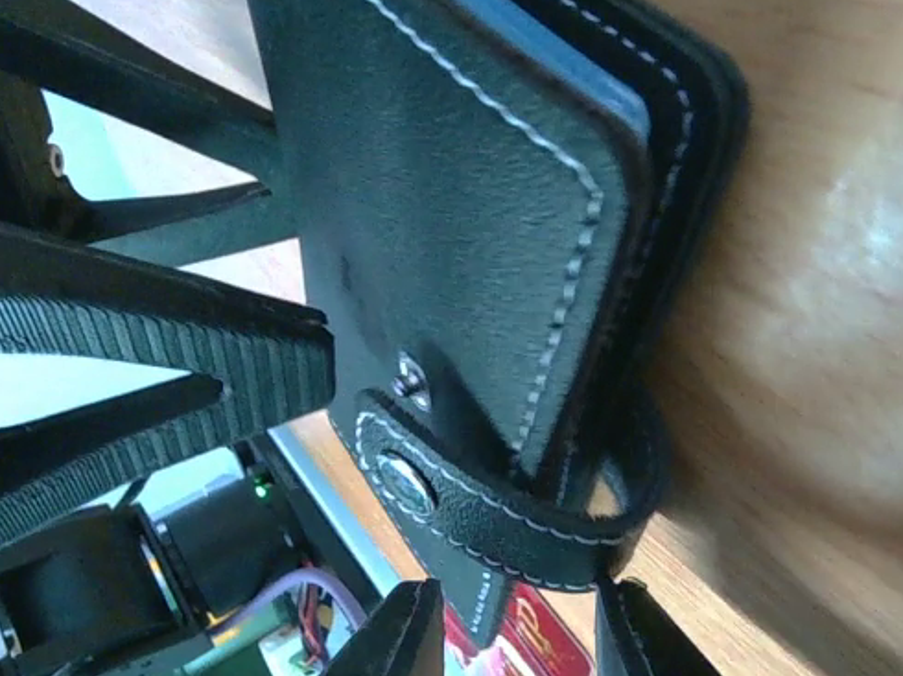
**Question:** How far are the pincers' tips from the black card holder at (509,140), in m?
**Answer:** about 0.064 meters

